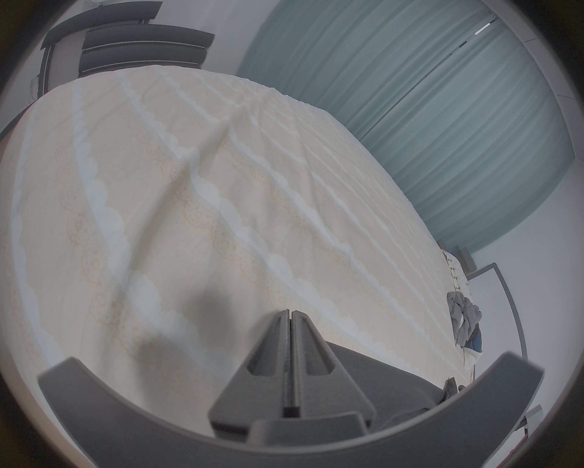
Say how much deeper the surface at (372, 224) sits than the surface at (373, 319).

Around 11.3 centimetres.

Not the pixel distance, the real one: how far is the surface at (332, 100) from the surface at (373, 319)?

Around 164.3 centimetres.

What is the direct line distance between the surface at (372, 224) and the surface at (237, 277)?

Around 24.9 centimetres.

